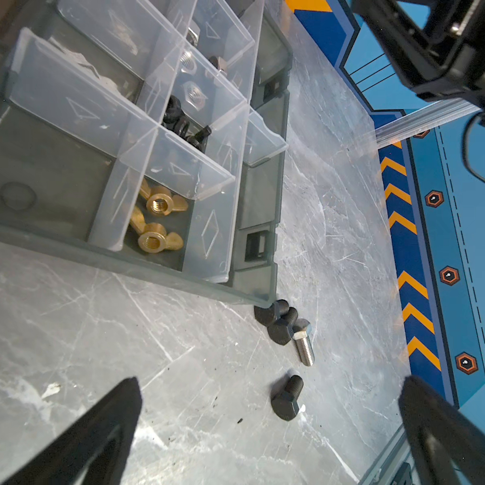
Q1. I need the gripper to get closer to the black bolt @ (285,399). In the image, should it go down or up?
A. up
B. down
A1. B

Q2. Select right or left: where is the silver screw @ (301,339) relative to the gripper jaws in the photo?
A. left
B. right
A2. B

Q3. From the camera's view, does the black bolt sit left or right of the gripper?
A. left
B. right
A3. B

